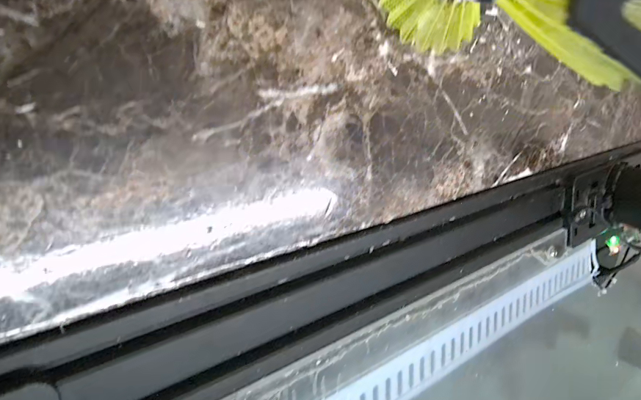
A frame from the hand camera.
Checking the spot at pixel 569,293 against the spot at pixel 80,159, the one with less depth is the spot at pixel 80,159.
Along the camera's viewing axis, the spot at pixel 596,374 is 55.7 cm out.
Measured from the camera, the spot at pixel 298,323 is 29.8 cm away.
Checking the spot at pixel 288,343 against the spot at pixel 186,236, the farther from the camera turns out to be the spot at pixel 288,343.
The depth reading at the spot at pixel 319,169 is 28.7 cm.
